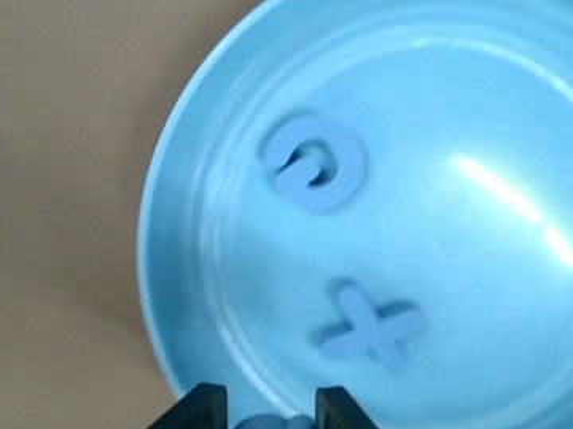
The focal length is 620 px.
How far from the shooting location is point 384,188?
0.692 ft

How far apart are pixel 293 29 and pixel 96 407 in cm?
15.4

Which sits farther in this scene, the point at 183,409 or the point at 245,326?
the point at 245,326

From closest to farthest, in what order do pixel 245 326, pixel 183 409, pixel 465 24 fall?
pixel 183 409
pixel 465 24
pixel 245 326

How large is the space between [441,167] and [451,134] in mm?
12

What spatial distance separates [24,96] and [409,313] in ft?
0.498

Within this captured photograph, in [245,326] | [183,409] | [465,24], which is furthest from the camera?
[245,326]

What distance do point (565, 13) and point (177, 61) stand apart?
12.8 cm

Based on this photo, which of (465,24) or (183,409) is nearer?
(183,409)

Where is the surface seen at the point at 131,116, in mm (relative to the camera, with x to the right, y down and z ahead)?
(-53, -34, 213)

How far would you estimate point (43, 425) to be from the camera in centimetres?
23.4

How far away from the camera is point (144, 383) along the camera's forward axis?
23.1 centimetres

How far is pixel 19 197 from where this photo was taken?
21.9cm

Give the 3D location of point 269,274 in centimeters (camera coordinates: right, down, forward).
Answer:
(-0.6, 2.1, 21.6)

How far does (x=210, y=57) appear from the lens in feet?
0.597

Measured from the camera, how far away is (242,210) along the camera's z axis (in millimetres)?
210

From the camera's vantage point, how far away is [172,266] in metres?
0.202

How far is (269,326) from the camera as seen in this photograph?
219 mm

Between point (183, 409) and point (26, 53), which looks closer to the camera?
point (183, 409)

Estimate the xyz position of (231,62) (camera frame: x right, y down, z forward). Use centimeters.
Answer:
(-1.7, -4.6, 18.7)

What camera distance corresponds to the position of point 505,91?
20.4 centimetres

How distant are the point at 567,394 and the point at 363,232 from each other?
3.78 inches

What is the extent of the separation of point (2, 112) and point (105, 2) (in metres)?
0.052
